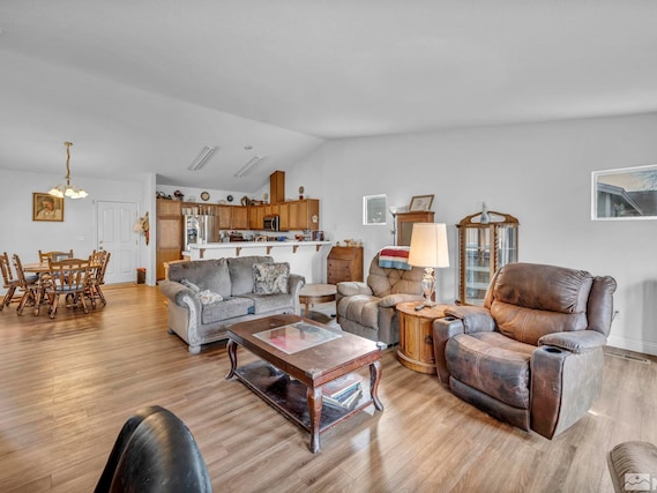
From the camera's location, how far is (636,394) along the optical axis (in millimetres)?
2598

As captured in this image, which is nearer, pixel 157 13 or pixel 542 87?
pixel 157 13

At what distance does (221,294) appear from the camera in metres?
4.03

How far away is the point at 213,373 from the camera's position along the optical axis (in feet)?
9.69

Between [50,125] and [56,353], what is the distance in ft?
11.4

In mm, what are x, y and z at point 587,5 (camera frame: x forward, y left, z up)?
(1827, -1460, 1363)

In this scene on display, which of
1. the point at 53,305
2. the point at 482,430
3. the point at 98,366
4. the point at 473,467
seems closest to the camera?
the point at 473,467

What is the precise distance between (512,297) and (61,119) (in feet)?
20.4

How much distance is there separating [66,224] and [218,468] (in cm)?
749

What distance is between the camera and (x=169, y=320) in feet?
13.2

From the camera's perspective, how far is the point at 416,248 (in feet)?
10.1

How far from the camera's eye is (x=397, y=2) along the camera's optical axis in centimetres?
197

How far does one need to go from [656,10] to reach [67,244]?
927 centimetres

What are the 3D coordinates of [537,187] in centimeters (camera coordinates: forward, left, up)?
(403, -260, 73)

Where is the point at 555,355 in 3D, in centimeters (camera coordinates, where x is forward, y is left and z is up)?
(199, -140, -67)

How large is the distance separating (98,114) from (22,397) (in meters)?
3.87

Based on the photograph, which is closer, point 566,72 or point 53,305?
point 566,72

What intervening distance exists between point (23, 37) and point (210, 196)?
5.72m

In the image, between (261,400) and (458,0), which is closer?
(458,0)

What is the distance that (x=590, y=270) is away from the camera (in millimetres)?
3709

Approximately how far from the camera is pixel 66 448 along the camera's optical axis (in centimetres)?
195

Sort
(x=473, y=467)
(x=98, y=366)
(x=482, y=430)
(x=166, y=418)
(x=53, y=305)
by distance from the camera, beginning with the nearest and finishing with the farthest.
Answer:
(x=166, y=418), (x=473, y=467), (x=482, y=430), (x=98, y=366), (x=53, y=305)

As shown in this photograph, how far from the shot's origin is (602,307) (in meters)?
2.36
